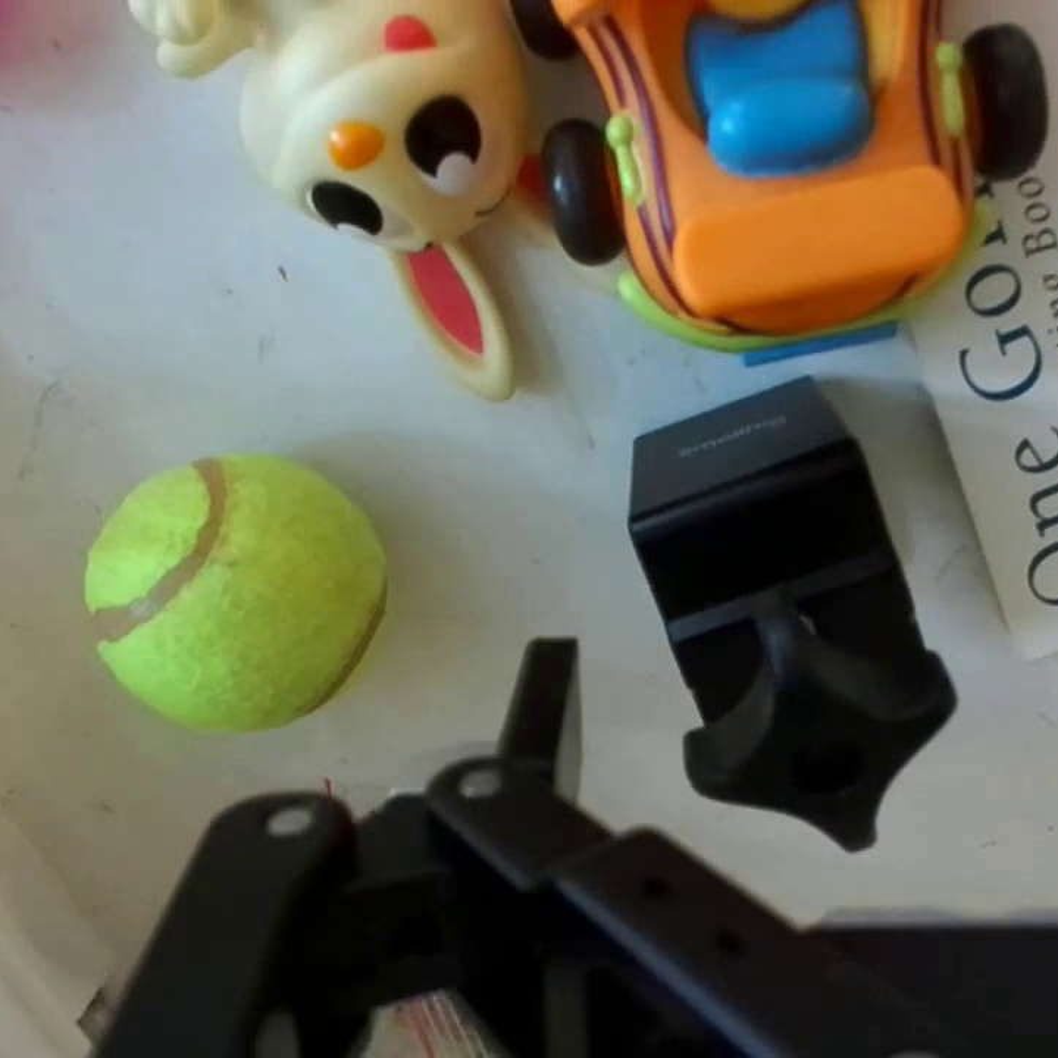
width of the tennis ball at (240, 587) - 0.058 meters
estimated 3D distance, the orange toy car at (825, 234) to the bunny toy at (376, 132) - 0.082 meters
